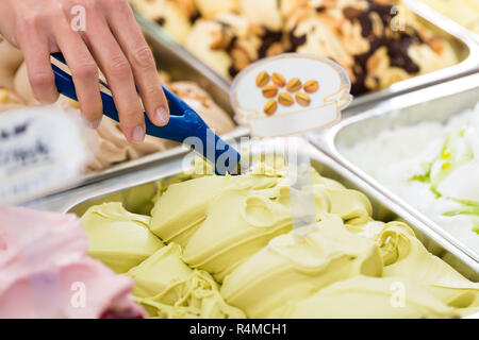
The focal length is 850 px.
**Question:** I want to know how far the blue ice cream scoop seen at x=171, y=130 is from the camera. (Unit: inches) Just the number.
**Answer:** 20.0

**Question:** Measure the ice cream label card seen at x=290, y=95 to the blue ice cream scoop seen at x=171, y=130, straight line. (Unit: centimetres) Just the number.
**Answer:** 8.7

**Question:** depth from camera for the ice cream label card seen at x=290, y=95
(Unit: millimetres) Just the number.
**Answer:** 548

